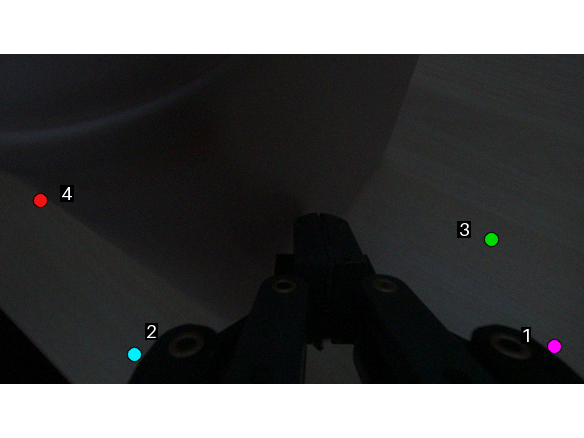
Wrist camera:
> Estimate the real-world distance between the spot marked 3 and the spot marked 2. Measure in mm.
193
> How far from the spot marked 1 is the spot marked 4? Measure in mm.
291
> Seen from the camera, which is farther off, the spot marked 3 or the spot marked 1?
spot marked 3
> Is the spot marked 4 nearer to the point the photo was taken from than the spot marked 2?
Nope.
